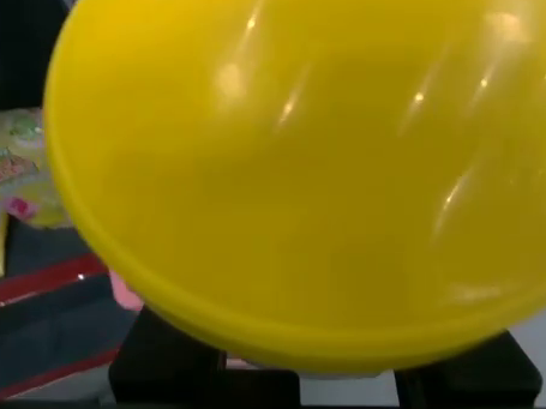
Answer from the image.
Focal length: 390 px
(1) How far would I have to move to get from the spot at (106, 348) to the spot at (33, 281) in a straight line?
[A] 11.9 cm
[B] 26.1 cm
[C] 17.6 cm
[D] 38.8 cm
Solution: D
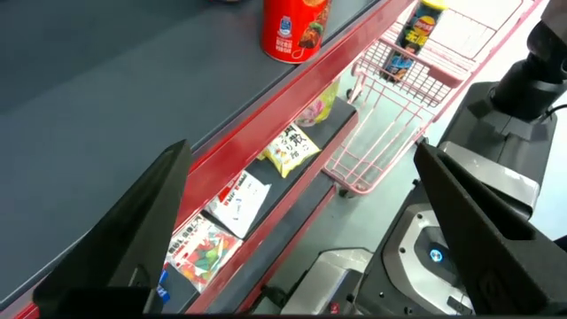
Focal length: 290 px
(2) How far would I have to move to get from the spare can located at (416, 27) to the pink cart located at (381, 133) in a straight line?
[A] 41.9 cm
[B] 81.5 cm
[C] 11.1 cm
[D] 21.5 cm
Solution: B
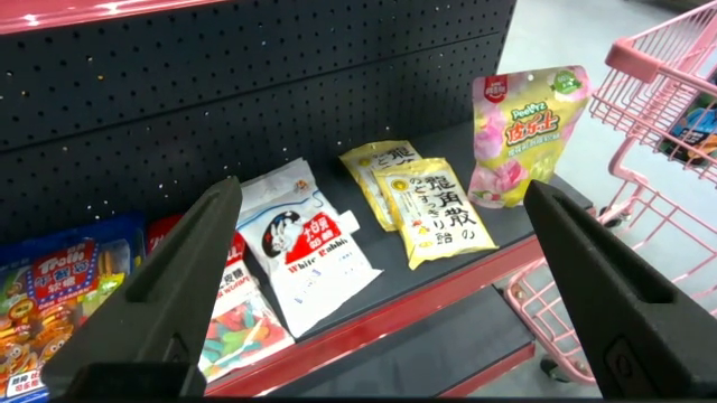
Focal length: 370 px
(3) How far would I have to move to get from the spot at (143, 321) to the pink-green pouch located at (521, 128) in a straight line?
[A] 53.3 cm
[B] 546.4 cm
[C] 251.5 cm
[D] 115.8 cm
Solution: A
